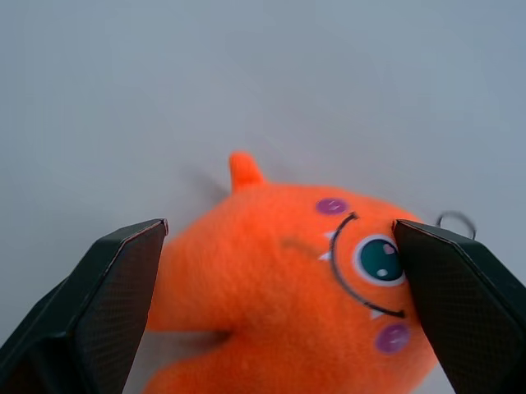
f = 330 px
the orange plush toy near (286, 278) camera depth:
3.8 inches
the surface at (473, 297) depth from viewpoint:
2.6 inches
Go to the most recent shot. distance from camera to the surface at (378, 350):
3.3 inches
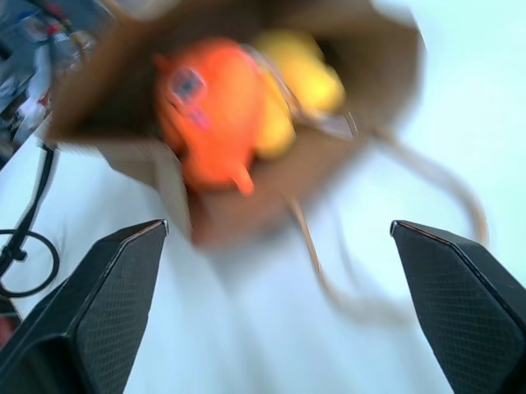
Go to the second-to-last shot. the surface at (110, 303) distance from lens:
2.6 inches
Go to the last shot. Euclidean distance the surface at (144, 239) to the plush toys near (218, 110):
4.8 inches
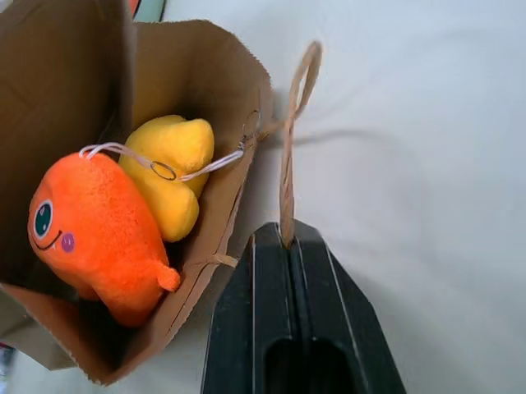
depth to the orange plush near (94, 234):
6.2 inches
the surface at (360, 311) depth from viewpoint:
2.4 inches
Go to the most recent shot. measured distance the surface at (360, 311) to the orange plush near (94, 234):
5.4 inches
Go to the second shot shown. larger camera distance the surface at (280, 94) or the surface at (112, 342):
the surface at (280, 94)
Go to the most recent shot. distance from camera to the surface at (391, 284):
4.7 inches
